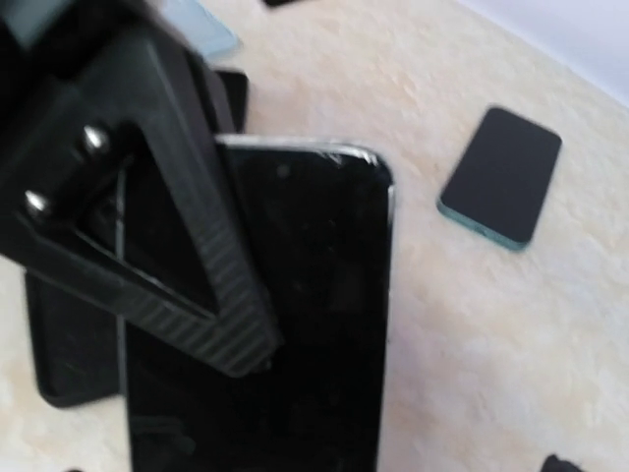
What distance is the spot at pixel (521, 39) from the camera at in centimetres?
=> That's 52.5 centimeters.
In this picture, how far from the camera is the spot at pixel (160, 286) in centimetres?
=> I'd say 11.8 centimeters.
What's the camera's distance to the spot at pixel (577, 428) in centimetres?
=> 25.0 centimeters or so.
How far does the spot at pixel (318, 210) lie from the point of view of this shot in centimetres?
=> 11.6 centimeters.
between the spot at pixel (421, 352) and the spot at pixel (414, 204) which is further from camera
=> I'd go with the spot at pixel (414, 204).
